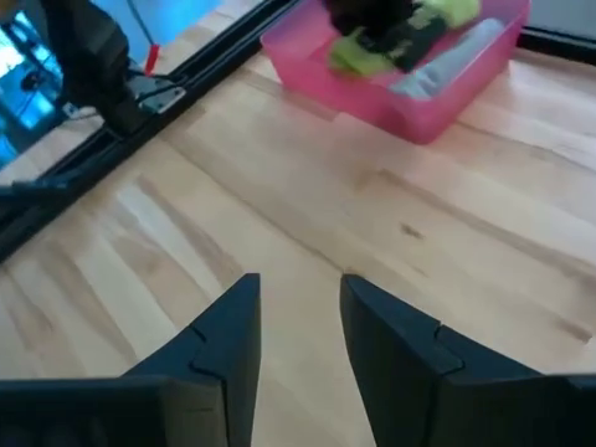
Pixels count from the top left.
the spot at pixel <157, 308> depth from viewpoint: 16 inches
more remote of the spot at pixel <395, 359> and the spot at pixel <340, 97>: the spot at pixel <340, 97>
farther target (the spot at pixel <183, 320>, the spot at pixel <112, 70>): the spot at pixel <112, 70>
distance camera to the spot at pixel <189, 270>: 17 inches
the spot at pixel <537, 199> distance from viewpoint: 15 inches
